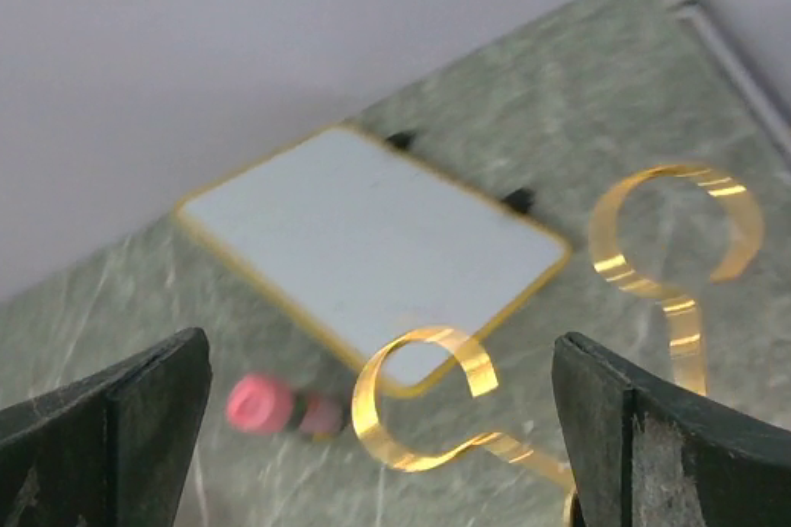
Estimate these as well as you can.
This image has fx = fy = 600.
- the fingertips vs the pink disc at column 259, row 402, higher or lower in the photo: higher
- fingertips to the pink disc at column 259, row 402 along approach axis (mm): 126
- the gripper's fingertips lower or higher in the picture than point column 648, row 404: higher
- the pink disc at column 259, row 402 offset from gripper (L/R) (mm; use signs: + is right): -106
